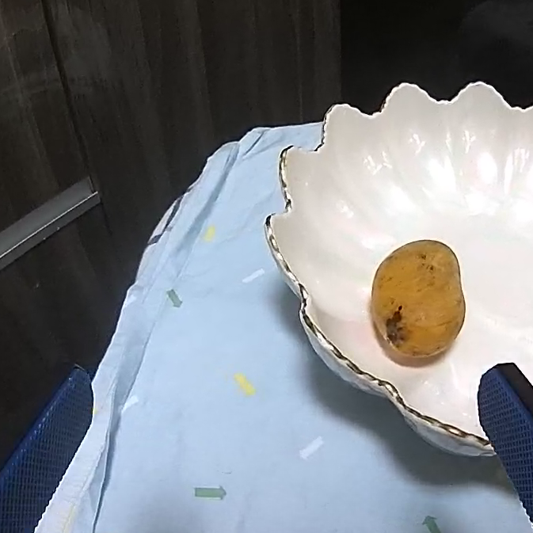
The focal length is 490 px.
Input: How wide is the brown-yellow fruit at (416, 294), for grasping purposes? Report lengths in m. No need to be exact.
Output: 0.05 metres
